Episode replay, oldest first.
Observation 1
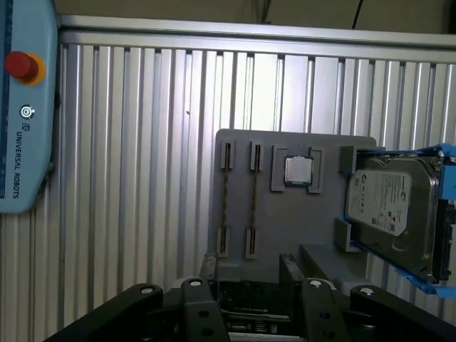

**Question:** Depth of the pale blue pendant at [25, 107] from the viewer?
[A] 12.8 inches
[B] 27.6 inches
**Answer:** [A]

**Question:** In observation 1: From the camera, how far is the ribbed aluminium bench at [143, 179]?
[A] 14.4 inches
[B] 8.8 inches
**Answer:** [A]

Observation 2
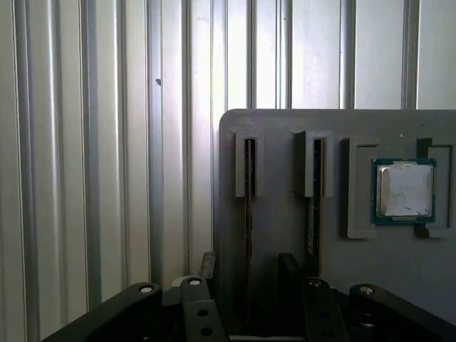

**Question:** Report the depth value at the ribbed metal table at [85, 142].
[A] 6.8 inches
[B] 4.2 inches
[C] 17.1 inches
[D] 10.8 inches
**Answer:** [A]

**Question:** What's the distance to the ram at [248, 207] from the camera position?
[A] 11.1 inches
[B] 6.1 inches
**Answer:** [B]

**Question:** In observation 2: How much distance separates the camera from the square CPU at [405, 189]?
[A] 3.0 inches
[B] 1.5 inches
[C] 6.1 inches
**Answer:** [C]

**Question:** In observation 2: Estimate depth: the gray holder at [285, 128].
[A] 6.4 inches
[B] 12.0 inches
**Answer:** [A]

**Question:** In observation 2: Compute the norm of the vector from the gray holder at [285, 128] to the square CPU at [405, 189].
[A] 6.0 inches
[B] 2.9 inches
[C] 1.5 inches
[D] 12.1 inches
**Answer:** [B]

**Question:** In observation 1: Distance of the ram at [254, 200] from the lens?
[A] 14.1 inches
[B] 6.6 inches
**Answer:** [A]

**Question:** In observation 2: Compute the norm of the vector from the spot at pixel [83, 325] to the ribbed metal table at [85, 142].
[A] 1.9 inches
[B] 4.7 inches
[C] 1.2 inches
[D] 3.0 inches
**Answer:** [B]

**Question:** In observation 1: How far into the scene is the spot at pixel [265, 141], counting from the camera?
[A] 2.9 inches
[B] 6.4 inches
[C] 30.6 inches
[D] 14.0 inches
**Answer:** [D]

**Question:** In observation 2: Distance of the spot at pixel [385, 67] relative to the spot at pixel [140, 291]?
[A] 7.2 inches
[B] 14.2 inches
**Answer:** [A]

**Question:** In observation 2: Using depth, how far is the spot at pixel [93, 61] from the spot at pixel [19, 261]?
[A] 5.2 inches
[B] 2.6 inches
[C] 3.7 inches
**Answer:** [A]

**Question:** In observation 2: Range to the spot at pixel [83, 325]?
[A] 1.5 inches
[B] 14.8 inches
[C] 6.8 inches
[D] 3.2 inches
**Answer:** [D]

